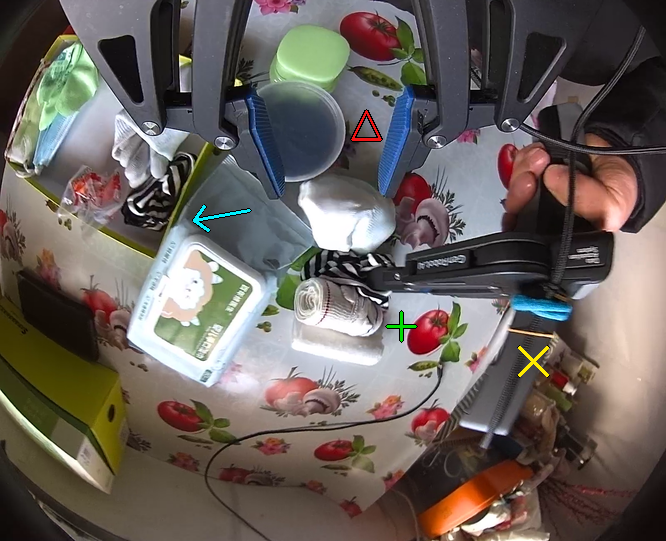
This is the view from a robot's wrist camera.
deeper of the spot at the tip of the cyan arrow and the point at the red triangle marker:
the point at the red triangle marker
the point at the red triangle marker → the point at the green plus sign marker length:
22.3 centimeters
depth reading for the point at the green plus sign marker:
29.0 centimeters
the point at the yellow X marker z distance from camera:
8.8 centimeters
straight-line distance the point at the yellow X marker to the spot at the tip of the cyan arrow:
20.9 centimeters
